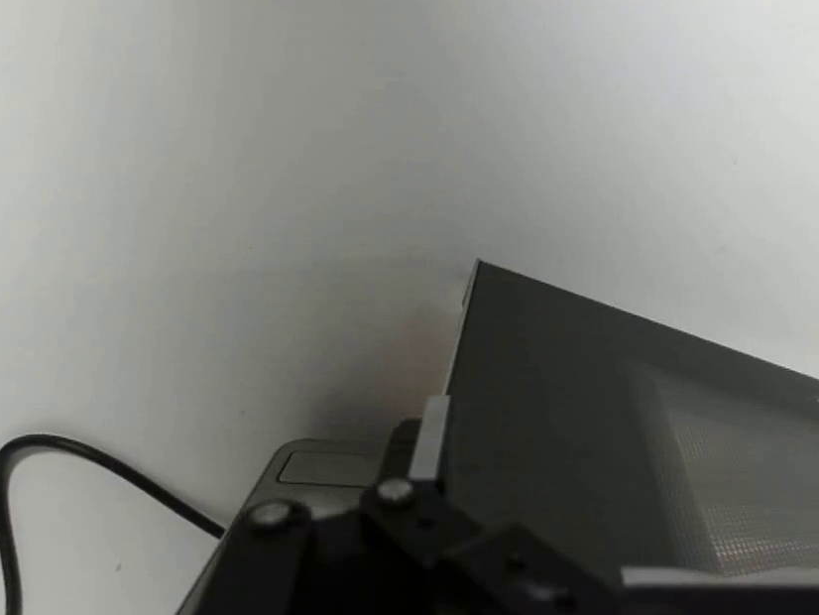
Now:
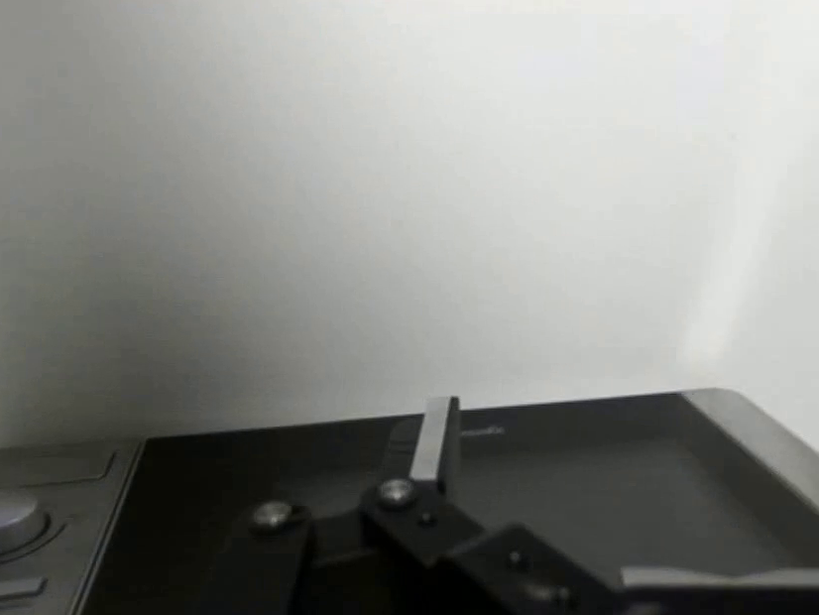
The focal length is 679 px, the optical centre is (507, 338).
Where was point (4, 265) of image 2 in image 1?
[333, 268]
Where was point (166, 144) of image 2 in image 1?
[493, 155]
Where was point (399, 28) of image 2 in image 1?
[765, 25]
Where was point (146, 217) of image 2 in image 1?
[463, 230]
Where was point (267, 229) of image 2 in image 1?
[580, 249]
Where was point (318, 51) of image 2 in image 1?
[667, 54]
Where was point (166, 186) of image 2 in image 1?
[487, 199]
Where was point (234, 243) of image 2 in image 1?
[544, 261]
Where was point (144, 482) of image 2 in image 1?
hidden
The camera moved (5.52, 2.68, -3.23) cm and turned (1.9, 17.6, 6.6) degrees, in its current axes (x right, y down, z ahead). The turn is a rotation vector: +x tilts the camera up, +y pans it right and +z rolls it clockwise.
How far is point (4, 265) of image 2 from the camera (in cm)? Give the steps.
Match in image 1: (333, 268)
Lens distortion: small
Without the rotation = (333, 268) rotated by (-1.9, -17.6, -6.6) degrees = (77, 319)
Parallax in x = 77 − 4 = 73 px
Pixels from centre = 77 − 507 = -430 px
Depth = (focal length × move right − pixels from centre × move ahead) ÷ parallax = (679 × 5.52 − (-430) × (-3.23)) ÷ 73 = (3748.08 − 1388.9) ÷ 73 = 2359.18 ÷ 73 = 32.3 cm
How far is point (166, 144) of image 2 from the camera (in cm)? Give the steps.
Match in image 1: (493, 155)
Lens distortion: small
Without the rotation = (493, 155) rotated by (-1.9, -17.6, -6.6) degrees = (256, 184)
Parallax in x = 256 − 166 = 90 px
Pixels from centre = 256 − 507 = -251 px
Depth = (focal length × move right − pixels from centre × move ahead) ÷ parallax = (679 × 5.52 − (-251) × (-3.23)) ÷ 90 = (3748.08 − 810.73) ÷ 90 = 2937.35 ÷ 90 = 32.6 cm
